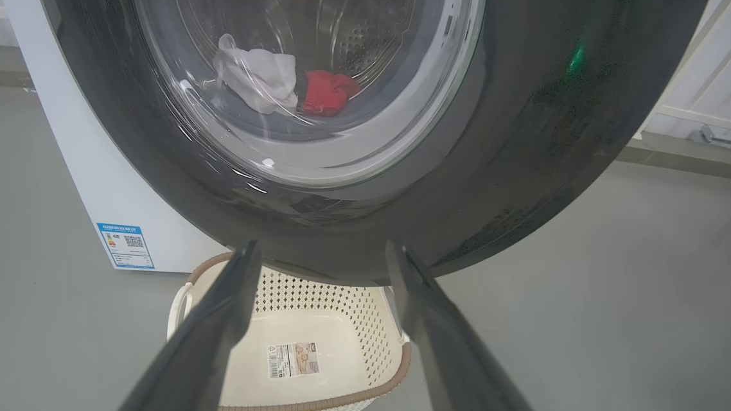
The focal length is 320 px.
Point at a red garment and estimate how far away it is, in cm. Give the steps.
Location: (331, 88)
Opposite edges: (307, 91), (352, 95)
Apparent size = sqrt((352 - 307)^2 + (95 - 91)^2) = 45 px
Physical size: about 6.5 cm
Distance from the camera = focal length * physical size / apparent size = 320 * 6.5 / 45 = 46.2 cm
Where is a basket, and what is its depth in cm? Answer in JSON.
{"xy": [325, 324], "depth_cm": 57.3}
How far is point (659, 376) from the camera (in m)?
0.58
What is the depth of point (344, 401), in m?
0.35
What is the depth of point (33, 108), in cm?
100.1
